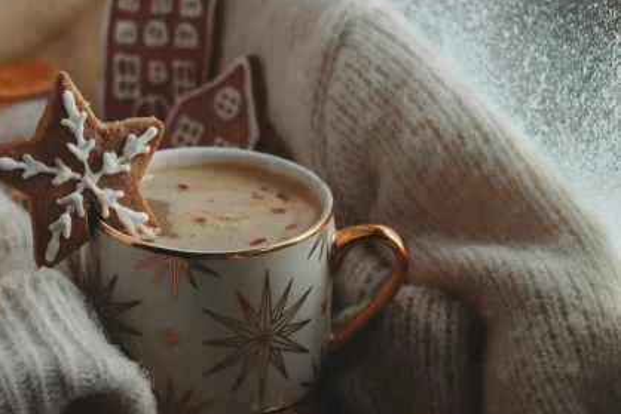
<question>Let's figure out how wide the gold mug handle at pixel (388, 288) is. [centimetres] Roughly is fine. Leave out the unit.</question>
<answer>3</answer>
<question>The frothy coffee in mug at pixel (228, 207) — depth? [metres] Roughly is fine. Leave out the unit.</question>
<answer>0.65</answer>
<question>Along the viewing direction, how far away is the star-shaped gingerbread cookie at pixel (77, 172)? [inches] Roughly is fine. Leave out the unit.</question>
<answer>24</answer>
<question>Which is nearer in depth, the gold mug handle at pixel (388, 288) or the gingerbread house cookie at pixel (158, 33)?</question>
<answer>gold mug handle</answer>
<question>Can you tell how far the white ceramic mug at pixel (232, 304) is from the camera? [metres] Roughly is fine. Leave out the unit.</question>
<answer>0.62</answer>
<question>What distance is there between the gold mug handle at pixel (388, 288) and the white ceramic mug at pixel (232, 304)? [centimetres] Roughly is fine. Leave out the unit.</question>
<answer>7</answer>
